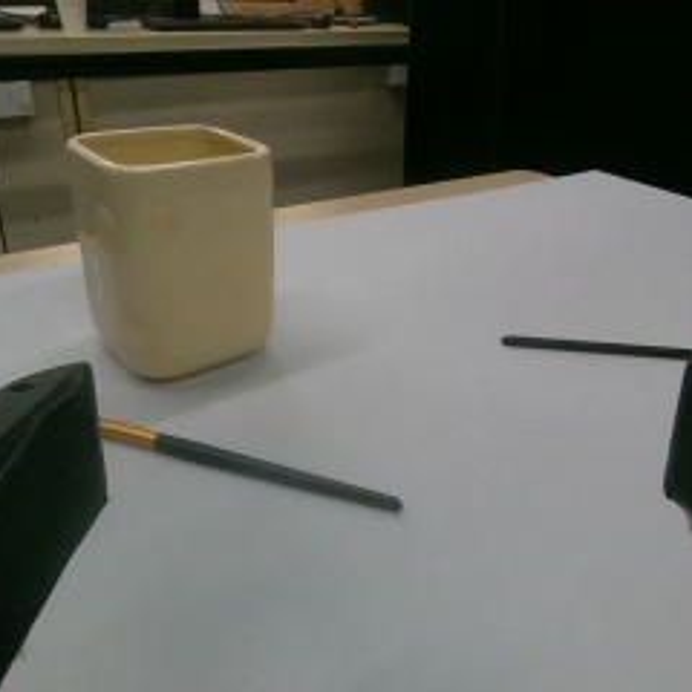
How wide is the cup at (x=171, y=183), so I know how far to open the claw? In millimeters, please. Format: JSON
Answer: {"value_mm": 92}
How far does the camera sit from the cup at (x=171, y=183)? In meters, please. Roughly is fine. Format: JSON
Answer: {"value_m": 0.27}
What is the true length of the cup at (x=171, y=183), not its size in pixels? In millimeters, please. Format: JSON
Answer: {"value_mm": 133}
